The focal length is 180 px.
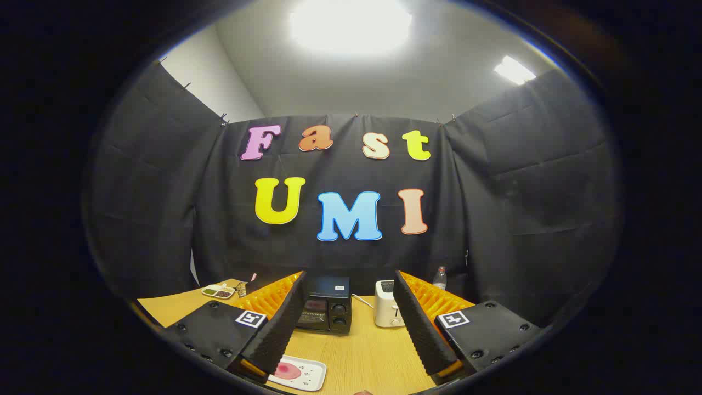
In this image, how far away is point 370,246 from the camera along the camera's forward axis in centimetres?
92.3

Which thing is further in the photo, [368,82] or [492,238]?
[368,82]

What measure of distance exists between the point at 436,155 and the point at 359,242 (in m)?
0.81

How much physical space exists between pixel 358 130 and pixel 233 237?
110.8 cm

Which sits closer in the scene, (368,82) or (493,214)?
(493,214)

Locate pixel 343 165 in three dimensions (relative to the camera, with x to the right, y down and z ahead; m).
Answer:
(-0.073, -0.262, 1.036)

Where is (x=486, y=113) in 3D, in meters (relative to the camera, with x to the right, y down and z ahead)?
(0.821, -0.655, 0.757)

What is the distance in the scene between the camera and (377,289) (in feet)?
1.80

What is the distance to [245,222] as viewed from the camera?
89.2 centimetres

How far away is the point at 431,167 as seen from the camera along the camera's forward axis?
1.07m

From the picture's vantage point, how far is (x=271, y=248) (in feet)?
2.85

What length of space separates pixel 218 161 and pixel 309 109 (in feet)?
5.97

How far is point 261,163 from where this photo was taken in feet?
3.31

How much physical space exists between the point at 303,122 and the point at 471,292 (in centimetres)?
160.0

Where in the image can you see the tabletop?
(362, 356)

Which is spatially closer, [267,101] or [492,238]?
[492,238]

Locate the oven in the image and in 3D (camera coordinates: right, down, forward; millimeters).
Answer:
[322,311], at (-92, 346, 416)

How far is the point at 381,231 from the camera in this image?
94.8cm

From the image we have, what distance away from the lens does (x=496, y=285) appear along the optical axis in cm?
55.1
